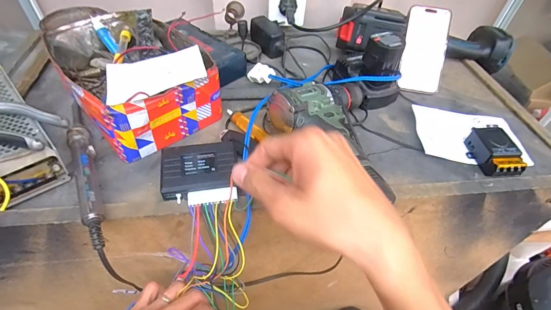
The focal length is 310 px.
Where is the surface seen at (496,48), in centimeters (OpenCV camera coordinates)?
(41.0, -19.8, 56.8)

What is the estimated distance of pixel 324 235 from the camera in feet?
0.678

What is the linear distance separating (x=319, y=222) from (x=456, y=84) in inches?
18.92

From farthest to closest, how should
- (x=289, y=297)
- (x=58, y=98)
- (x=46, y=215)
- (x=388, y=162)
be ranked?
(x=289, y=297), (x=58, y=98), (x=388, y=162), (x=46, y=215)

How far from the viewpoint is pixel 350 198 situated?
20.4cm

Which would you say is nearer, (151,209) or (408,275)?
(408,275)

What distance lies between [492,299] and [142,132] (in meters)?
0.830

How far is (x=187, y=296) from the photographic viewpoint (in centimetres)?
37.5

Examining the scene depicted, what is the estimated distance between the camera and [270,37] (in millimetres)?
542

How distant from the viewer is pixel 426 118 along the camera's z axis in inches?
17.63

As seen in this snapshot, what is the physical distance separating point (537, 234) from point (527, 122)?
1.982ft

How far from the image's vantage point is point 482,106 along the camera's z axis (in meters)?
0.498

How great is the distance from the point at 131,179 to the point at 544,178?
1.689 ft

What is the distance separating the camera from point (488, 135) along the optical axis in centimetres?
40.7

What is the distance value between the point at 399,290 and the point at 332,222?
5.9 cm

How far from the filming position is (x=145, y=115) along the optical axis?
34.7cm

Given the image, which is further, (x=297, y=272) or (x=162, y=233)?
(x=297, y=272)

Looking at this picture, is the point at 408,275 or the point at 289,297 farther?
the point at 289,297

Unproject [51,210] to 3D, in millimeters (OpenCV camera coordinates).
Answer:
(-232, 58, 318)

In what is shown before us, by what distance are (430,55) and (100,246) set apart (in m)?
0.549

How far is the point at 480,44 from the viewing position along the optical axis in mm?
581

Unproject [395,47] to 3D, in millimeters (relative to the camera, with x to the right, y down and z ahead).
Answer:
(165, -148, 423)

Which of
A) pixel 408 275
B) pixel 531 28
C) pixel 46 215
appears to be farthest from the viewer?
pixel 531 28
